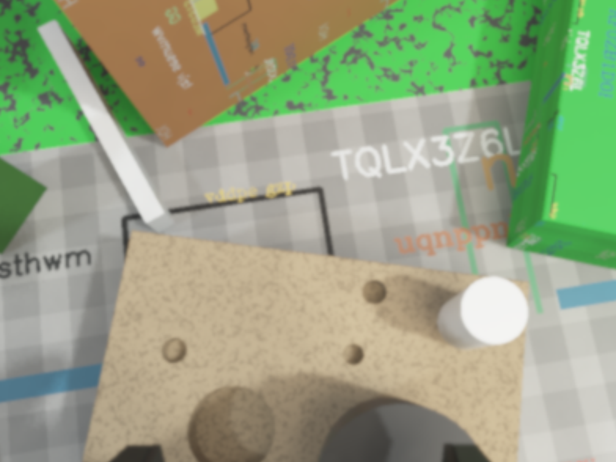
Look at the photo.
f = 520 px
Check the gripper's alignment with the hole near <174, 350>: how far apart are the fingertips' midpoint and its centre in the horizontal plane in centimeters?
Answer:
~5.8 cm
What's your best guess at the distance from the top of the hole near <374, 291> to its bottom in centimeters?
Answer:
~0.8 cm
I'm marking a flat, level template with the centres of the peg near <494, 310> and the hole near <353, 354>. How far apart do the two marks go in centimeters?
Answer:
~4.2 cm
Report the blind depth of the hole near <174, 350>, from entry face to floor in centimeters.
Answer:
~0.7 cm
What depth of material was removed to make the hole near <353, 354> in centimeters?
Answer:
~0.7 cm
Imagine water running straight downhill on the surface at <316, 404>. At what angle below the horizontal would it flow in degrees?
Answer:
~0 deg
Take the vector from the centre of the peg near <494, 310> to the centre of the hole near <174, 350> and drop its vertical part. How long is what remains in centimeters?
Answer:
~10.6 cm
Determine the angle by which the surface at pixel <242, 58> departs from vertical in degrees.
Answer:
~0 deg
